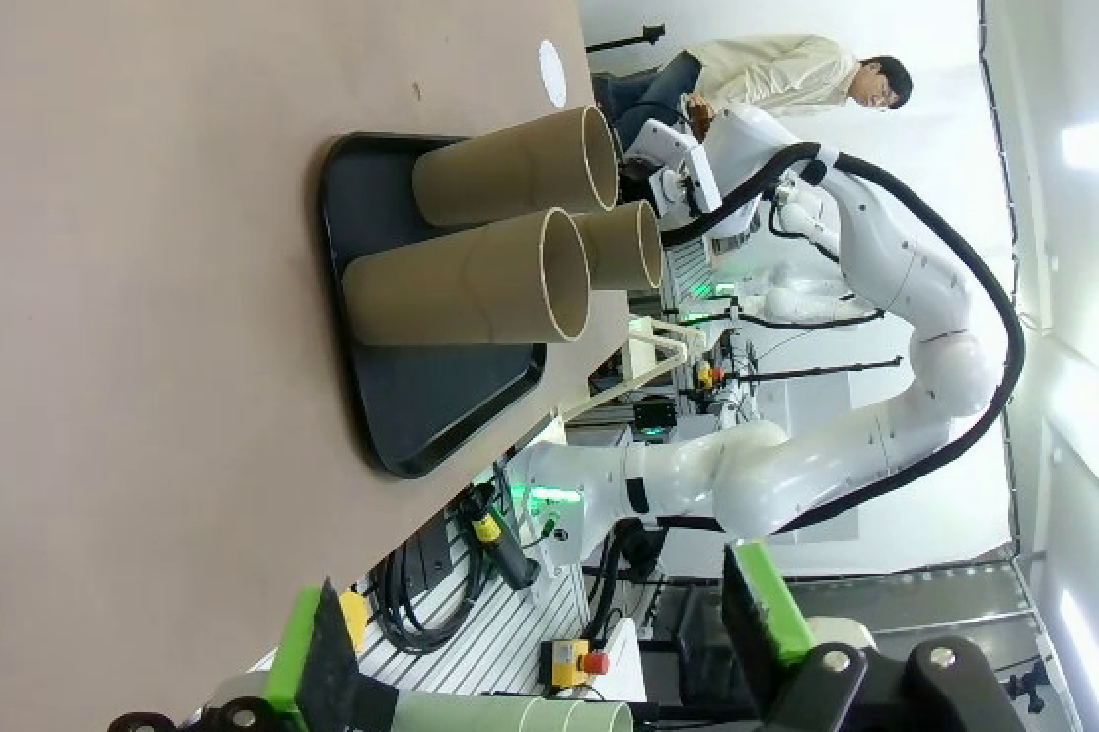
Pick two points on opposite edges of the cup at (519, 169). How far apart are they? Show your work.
Real size ≈ 16.4 cm
Edges: (412, 184), (614, 156)
Size in the image = sqrt((614 - 412)^2 + (184 - 156)^2) = 204 px
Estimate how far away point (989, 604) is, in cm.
299.3
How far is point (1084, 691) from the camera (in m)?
2.465
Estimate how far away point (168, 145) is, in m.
0.337
